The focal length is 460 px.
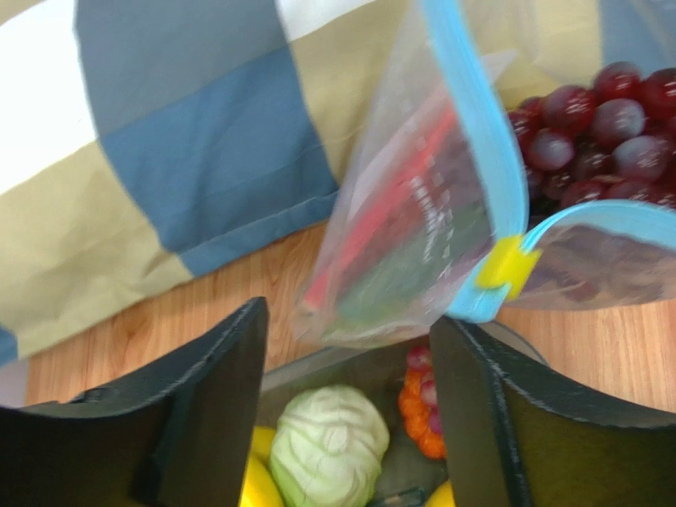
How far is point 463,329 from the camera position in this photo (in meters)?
0.115

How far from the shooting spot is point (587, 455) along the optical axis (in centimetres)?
5.0

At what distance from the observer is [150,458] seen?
2.47 inches

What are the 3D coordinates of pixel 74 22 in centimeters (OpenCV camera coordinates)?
(-20.4, -18.0, 36.0)

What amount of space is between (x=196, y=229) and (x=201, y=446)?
0.319m

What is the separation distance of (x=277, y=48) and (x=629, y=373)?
13.52 inches

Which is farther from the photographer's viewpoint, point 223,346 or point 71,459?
point 223,346

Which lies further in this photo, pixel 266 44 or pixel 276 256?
pixel 276 256

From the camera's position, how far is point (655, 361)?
32.3 cm

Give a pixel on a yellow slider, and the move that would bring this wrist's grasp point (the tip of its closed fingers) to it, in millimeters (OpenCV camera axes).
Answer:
[508,264], offset (35, -18, -44)

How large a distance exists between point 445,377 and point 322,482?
8.48 inches

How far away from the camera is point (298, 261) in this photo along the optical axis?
44.3cm

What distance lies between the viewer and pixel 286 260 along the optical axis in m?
0.448

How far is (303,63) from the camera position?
12.31 inches

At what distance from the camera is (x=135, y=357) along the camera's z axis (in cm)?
49.4

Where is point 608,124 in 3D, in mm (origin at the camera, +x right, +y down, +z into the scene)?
(115, -55, 189)

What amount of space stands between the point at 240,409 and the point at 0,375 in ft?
1.808

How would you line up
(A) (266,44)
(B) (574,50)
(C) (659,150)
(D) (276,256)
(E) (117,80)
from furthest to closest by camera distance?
(D) (276,256) → (E) (117,80) → (A) (266,44) → (B) (574,50) → (C) (659,150)
